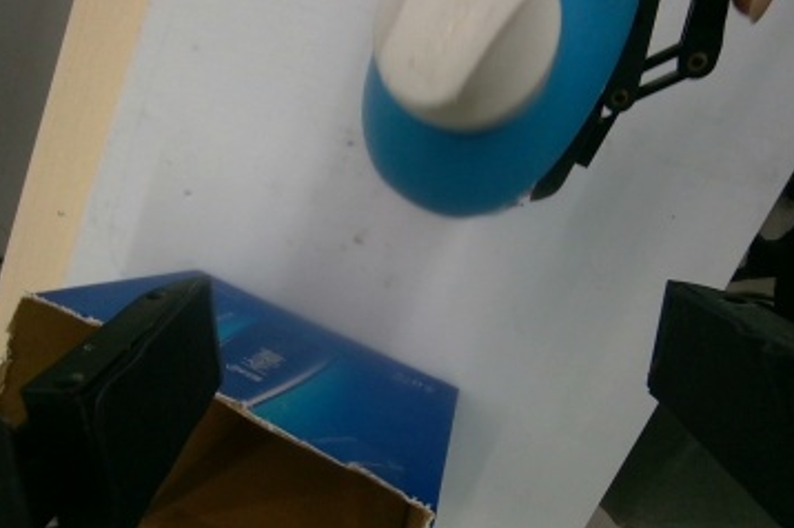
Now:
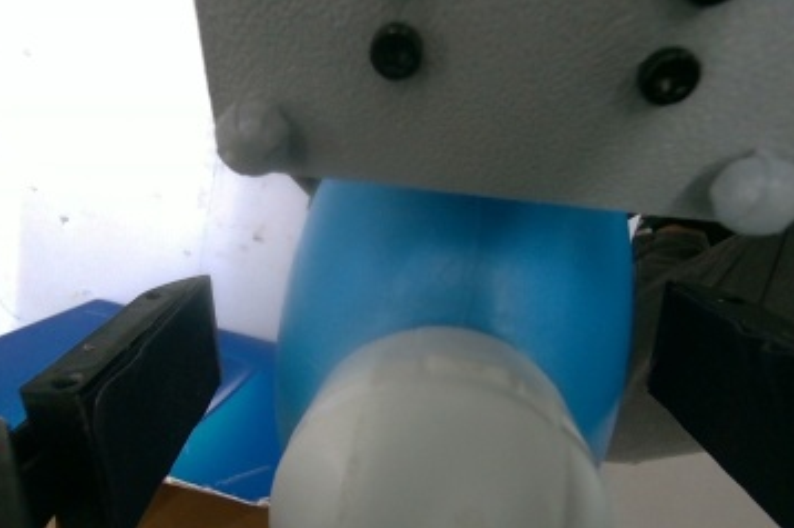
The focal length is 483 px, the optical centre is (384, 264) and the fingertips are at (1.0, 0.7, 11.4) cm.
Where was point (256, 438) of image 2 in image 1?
[341, 410]
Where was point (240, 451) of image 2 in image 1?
[330, 417]
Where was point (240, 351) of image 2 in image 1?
[327, 343]
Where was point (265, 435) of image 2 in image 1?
[347, 410]
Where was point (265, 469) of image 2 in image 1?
[348, 439]
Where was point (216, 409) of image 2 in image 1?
[301, 384]
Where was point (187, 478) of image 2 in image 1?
[288, 429]
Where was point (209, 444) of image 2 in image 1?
[306, 406]
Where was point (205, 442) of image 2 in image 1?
[299, 404]
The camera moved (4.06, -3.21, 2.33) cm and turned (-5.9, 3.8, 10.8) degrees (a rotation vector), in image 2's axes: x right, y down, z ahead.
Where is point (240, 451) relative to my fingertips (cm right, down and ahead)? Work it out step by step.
Same point in image 1: (330, 417)
Lens distortion: small
Corrected for the turn = (330, 417) rotated by (5.9, -3.8, -10.8) degrees = (324, 375)
Shift in x = 324 - 240 = 84 px
Pixels from centre = 324 - 384 = -60 px
Depth = (focal length × move right - pixels from centre × move ahead) / shift = (483 × 4.06 - (-60) × 2.33) / 84 = (1960.98 - (-139.8)) / 84 = 2100.78 / 84 = 25.0 cm
Right of the camera = (x - centre x) × depth / focal length = (240 - 384) × 25.0 / 483 = -7.5 cm
Down from the camera = (y - centre y) × depth / focal length = (451 - 264) × 25.0 / 483 = 9.7 cm
Offset = (right, down, depth) - fingertips = (-7.5, 9.7, 25.0) - (1.0, 0.7, 11.4) = (-8.5, 9.0, 13.6) cm
Between the fingers? no
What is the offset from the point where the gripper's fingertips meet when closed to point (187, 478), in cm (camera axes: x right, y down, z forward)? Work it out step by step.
Same point in image 1: (288, 429)
Lens distortion: small
Corrected for the turn = (288, 429) rotated by (5.9, -3.8, -10.8) degrees = (286, 395)
Shift in x = 286 - 187 = 99 px
Pixels from centre = 286 - 384 = -98 px
Depth = (focal length × move right - pixels from centre × move ahead) / shift = (483 × 4.06 - (-98) × 2.33) / 99 = (1960.98 - (-228.34)) / 99 = 2189.32 / 99 = 22.1 cm
Right of the camera = (x - centre x) × depth / focal length = (187 - 384) × 22.1 / 483 = -9.0 cm
Down from the camera = (y - centre y) × depth / focal length = (478 - 264) × 22.1 / 483 = 9.8 cm
Offset = (right, down, depth) - fingertips = (-9.0, 9.8, 22.1) - (1.0, 0.7, 11.4) = (-10.0, 9.1, 10.7) cm
Between the fingers? no
